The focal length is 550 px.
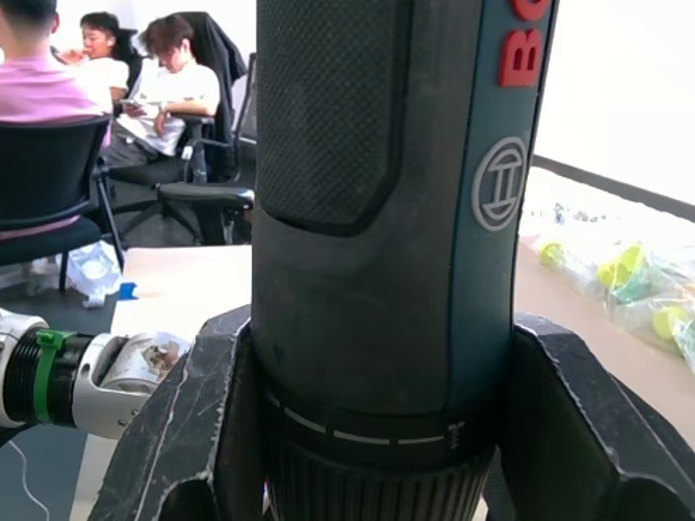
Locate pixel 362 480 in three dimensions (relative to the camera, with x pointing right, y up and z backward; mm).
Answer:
(2, -30, -74)

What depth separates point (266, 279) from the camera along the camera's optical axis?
0.07 meters

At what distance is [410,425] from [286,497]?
0.03m

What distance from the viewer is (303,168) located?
2.49 inches

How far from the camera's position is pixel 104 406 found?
1.026 ft

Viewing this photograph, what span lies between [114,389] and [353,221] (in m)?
0.30

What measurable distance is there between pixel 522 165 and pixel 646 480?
1.43 inches

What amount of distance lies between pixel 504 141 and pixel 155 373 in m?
0.30

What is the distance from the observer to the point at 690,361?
0.51m

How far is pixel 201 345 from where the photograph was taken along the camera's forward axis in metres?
0.08

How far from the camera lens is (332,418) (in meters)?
0.07

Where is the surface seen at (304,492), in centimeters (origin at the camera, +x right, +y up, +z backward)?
(-0.6, -3.4, -8.1)

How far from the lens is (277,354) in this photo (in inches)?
2.91

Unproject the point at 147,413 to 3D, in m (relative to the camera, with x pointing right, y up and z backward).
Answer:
(-0.024, -0.018, -0.065)

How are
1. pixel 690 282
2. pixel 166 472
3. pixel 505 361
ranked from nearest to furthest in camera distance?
pixel 166 472
pixel 505 361
pixel 690 282

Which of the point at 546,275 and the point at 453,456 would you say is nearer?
the point at 453,456

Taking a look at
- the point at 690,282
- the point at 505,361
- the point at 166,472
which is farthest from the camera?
the point at 690,282

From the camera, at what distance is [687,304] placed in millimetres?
585

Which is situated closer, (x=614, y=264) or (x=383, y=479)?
(x=383, y=479)

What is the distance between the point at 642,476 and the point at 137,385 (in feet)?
0.99

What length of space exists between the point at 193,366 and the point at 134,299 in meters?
0.55

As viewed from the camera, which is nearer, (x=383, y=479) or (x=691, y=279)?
(x=383, y=479)

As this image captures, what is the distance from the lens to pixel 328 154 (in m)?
0.06
